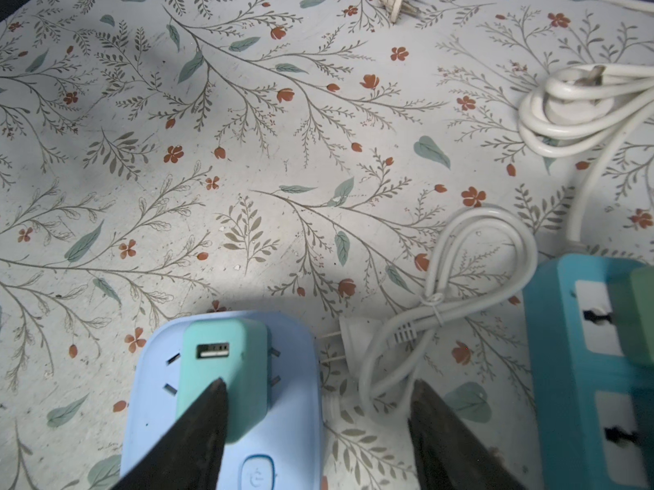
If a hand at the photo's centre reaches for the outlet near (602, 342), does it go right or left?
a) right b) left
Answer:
a
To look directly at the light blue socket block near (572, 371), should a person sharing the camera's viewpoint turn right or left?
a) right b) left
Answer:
a
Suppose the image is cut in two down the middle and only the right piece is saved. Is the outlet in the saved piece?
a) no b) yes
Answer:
b
